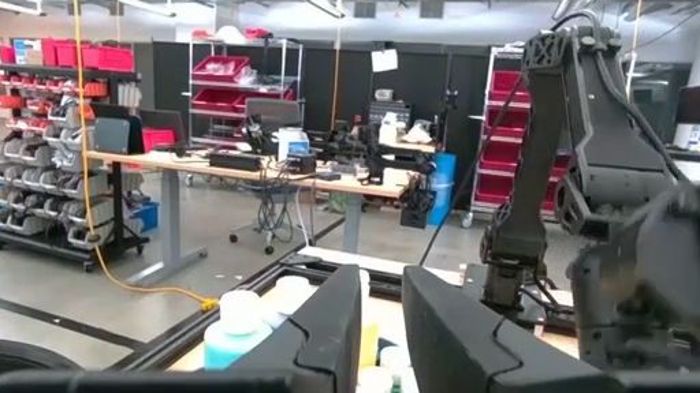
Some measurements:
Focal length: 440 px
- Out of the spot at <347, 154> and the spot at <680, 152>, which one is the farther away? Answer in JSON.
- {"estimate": "spot at <680, 152>"}
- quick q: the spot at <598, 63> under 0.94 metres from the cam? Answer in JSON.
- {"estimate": true}
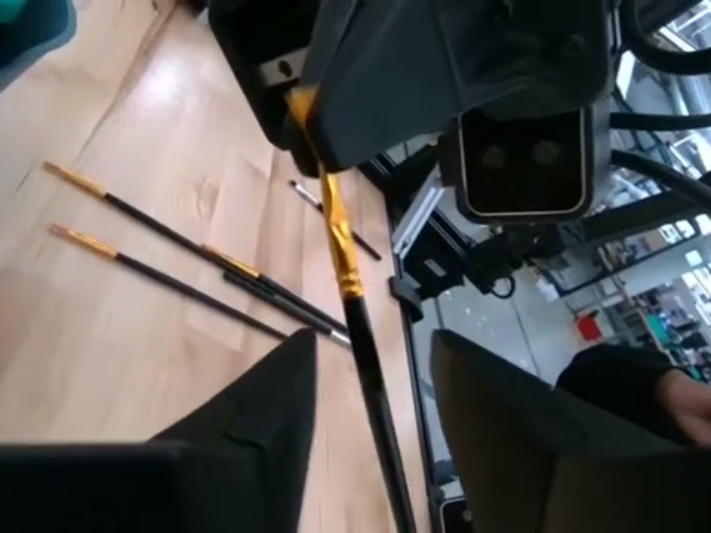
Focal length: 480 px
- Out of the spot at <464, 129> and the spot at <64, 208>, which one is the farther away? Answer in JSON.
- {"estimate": "spot at <64, 208>"}
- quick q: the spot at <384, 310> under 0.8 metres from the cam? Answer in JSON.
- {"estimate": true}
